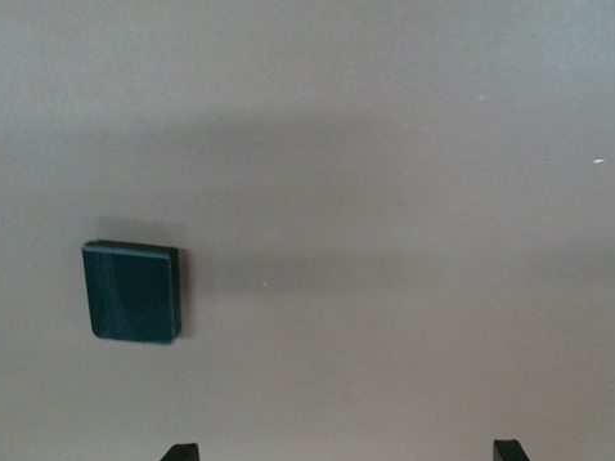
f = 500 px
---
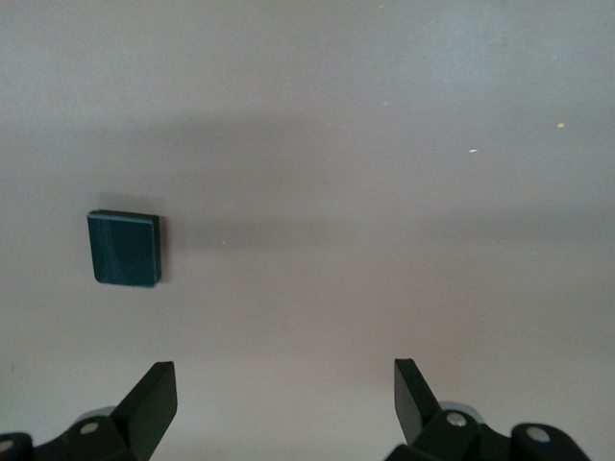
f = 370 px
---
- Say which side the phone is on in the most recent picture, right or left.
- Left.
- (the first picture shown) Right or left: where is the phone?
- Left.
